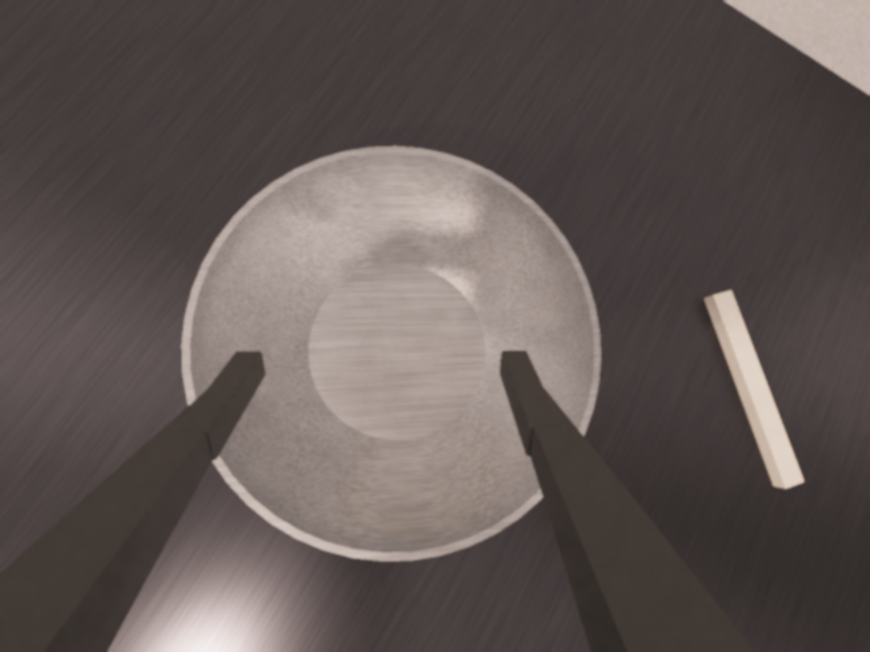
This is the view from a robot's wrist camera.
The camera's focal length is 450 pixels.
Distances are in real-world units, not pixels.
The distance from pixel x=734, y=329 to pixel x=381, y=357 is 18 cm.
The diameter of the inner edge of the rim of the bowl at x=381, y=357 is 15 cm.
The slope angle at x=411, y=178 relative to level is 54°.
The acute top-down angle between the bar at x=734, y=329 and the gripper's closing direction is 75°.
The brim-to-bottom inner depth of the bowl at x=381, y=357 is 4 cm.
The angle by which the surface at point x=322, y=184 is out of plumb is 31°.
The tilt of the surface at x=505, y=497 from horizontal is 59°.
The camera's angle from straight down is 12°.
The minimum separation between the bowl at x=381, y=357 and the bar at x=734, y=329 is 9 cm.
